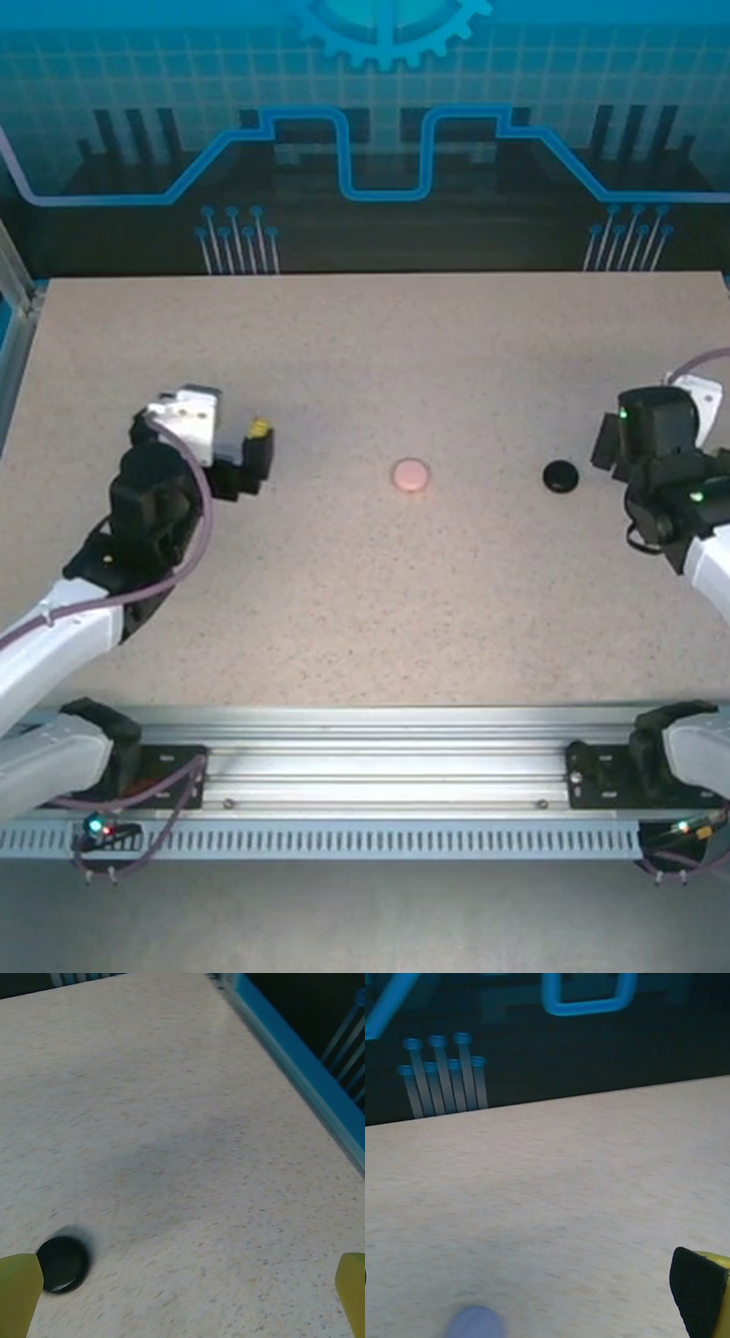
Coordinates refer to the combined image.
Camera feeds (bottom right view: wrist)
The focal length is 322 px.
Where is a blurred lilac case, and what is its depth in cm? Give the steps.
Location: (474, 1331)
Opposite edges: (447, 1326), (504, 1326)
Apparent span = 504 - 447 = 57 px
Physical span ≈ 4.7 cm
Depth = focal length × physical span / apparent span = 322 × 4.7 / 57 = 26.6 cm
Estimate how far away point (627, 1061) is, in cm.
55.5
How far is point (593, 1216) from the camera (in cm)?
36.5
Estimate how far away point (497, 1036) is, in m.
0.491
